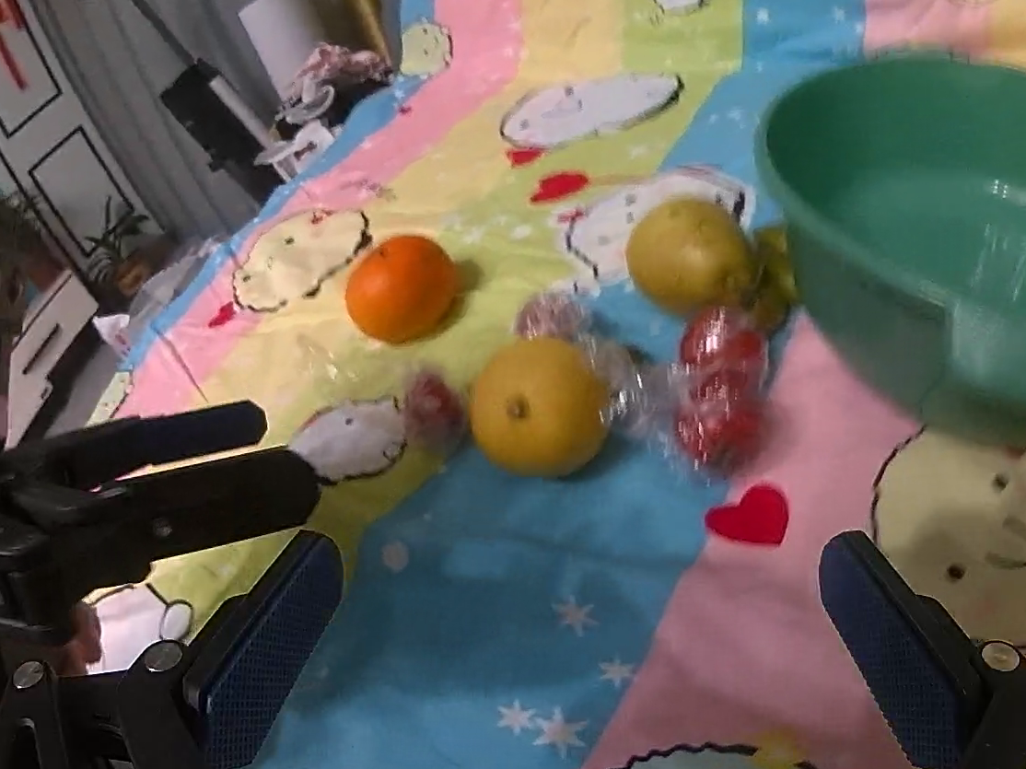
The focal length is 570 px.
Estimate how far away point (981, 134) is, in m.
0.224
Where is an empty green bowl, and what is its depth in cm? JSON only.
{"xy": [1002, 242], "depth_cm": 22.1}
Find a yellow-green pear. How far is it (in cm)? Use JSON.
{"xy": [686, 251], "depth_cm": 21.8}
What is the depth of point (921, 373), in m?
0.146
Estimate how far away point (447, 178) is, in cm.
44.2
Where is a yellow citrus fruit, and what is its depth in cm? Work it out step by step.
Position in the image: (539, 406)
Opposite edges: (539, 336), (539, 476)
Size in the image = 476 - 336 = 140 px
Actual size ≈ 4.9 cm
Distance from the camera = focal length × actual size / size in the image = 570 × 4.9 / 140 = 19.9 cm
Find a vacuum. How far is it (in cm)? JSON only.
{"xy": [210, 90], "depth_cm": 105.9}
